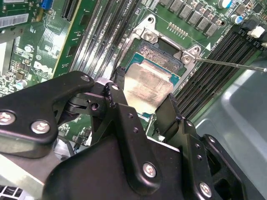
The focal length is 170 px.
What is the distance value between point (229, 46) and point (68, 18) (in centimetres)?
15.7

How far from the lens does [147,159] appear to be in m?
0.07

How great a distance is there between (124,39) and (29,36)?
0.09 meters

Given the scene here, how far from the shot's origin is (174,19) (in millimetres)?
153

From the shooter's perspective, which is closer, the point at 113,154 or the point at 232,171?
the point at 113,154

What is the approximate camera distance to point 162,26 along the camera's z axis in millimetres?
156

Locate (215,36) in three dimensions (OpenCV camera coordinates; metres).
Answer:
(0.082, -0.062, 0.162)

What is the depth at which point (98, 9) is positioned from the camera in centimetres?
14.7

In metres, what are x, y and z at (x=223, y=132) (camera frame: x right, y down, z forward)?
(0.097, 0.036, 0.176)

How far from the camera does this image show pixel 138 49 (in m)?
0.17

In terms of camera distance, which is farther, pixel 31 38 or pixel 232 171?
pixel 31 38

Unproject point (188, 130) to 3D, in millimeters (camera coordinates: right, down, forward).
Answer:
(38, 21, 112)

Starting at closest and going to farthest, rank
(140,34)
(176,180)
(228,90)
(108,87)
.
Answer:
(176,180), (108,87), (140,34), (228,90)

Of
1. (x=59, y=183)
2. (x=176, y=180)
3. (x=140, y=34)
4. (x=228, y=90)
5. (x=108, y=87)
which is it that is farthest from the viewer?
(x=228, y=90)

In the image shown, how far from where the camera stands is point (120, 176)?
6.2 centimetres

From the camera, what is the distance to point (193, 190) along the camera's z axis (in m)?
0.06

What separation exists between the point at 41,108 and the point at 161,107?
4.17 inches

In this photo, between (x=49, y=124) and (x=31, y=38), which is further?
(x=31, y=38)

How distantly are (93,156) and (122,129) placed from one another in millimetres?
18

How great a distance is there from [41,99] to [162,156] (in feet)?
0.20

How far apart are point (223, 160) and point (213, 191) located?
35mm

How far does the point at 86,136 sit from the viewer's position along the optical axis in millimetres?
233

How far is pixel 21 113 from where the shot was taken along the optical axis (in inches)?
2.40
